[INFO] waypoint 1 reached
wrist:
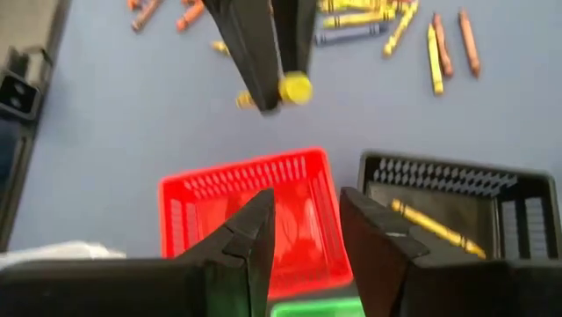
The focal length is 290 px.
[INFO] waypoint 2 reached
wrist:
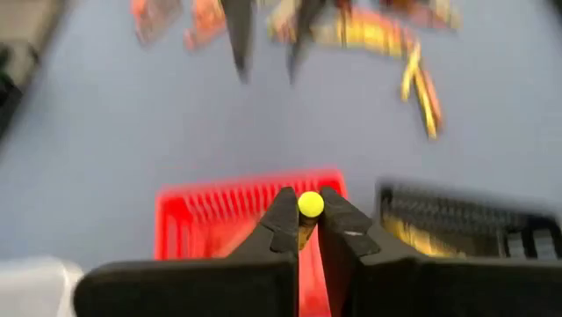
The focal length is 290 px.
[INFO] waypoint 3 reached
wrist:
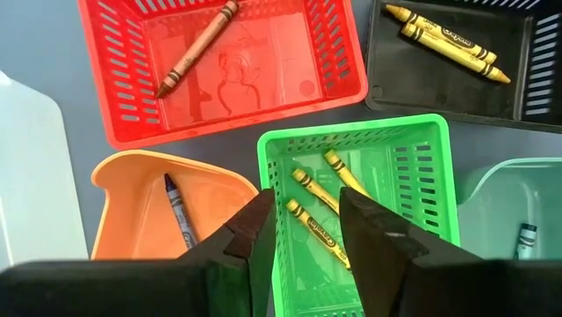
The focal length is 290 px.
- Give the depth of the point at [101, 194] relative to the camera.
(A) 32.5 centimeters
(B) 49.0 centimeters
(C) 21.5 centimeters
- C
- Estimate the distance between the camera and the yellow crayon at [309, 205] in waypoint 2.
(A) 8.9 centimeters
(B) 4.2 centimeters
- A
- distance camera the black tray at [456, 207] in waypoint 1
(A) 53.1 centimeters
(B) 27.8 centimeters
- B
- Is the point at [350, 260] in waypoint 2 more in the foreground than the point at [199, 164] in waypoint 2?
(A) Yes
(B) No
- A
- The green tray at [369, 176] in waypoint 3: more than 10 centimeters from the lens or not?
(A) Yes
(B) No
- A
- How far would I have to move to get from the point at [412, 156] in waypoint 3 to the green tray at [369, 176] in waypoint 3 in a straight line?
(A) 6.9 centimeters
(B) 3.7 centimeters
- B
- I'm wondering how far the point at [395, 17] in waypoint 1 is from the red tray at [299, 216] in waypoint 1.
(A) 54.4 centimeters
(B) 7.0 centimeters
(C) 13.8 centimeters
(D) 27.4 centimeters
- D
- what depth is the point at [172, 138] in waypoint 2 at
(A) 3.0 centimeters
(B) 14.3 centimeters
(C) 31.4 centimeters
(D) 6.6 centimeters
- C
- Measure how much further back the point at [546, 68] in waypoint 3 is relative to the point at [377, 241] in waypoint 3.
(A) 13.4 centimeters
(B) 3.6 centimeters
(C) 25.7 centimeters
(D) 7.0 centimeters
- A
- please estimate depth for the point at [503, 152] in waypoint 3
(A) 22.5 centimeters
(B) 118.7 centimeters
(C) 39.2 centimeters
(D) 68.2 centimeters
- A
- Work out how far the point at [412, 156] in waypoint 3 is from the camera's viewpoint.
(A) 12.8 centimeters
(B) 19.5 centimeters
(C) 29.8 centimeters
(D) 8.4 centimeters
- B
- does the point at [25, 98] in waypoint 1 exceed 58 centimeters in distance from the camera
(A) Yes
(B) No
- B
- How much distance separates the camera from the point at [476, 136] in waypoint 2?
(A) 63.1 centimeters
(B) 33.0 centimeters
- B
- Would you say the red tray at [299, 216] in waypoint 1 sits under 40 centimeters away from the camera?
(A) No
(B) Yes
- B
